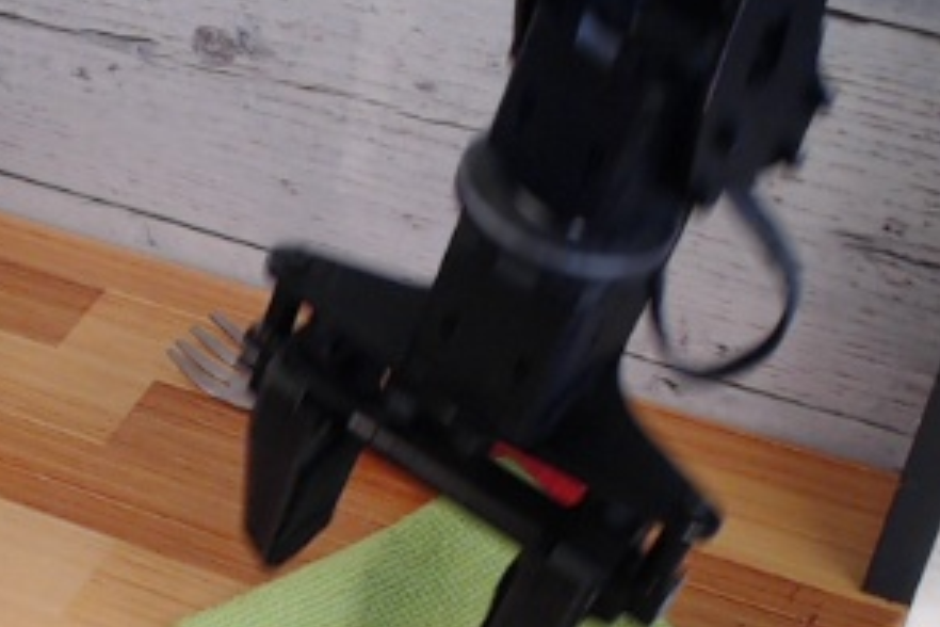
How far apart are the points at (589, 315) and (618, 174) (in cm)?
3.2
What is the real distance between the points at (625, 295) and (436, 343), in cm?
3.6
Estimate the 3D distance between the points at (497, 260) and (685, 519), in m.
0.060
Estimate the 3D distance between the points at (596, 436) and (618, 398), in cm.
1.4
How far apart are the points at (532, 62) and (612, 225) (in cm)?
3.1
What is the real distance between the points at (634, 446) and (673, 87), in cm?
8.1
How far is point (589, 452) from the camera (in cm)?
36.8
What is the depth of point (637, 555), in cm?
37.9
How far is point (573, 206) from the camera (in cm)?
33.2
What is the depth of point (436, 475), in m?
0.392
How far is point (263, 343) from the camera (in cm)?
40.3
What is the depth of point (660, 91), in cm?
31.1
